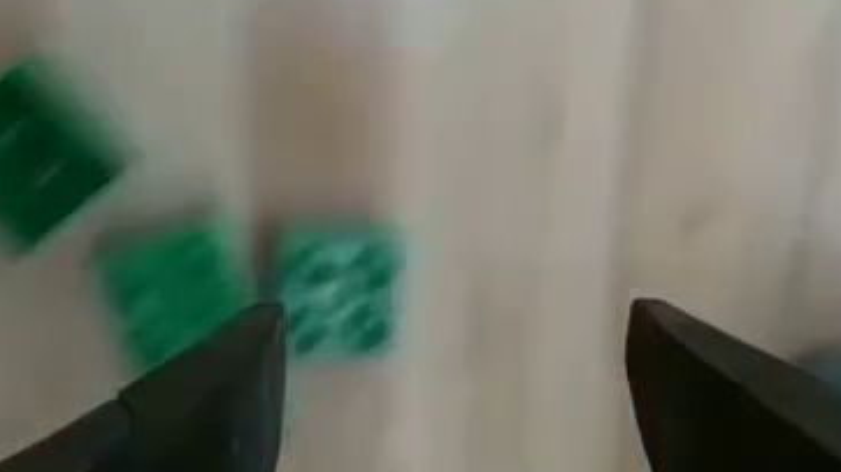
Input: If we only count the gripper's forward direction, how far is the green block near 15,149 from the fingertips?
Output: Around 54mm forward.
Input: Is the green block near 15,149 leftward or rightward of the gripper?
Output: Left, that's it.
